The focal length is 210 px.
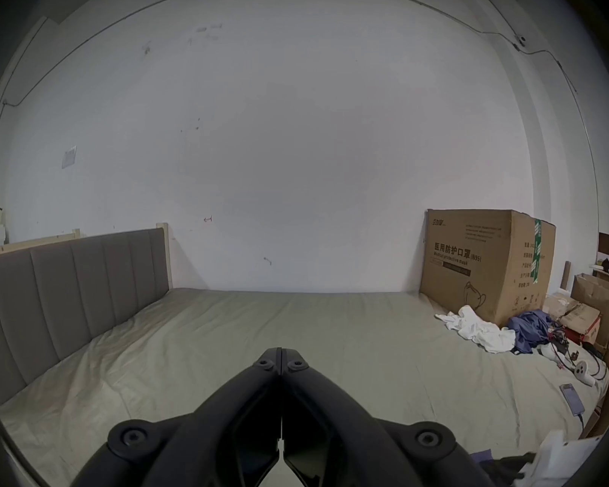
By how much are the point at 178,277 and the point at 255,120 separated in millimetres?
1006

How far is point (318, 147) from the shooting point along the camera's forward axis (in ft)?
3.543

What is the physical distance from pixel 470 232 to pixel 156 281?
5.046 ft

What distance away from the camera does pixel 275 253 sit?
1.131 meters

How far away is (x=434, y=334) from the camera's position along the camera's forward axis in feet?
2.189

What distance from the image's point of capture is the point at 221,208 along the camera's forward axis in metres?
1.085

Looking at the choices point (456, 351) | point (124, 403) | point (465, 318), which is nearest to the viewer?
point (124, 403)

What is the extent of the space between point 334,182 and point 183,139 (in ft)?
2.946

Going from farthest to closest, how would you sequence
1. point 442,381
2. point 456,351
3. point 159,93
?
1. point 159,93
2. point 456,351
3. point 442,381

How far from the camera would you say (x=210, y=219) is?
1086mm

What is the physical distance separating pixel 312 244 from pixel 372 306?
0.441m

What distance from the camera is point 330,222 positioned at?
113.1 centimetres

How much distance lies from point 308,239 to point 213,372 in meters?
0.810

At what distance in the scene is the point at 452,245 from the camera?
0.924 metres

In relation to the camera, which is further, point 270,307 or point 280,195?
point 280,195

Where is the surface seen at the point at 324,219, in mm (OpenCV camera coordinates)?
(104, -129, 1127)

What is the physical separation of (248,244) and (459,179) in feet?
4.534

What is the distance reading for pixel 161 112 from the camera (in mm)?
981

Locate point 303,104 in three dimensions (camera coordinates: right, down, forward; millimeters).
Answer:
(11, -780, 1045)

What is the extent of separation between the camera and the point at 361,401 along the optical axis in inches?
15.12

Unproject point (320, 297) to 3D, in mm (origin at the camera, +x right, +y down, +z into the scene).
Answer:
(83, 273, 1067)

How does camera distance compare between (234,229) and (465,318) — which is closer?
(465,318)

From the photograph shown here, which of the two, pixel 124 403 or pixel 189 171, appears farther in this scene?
pixel 189 171
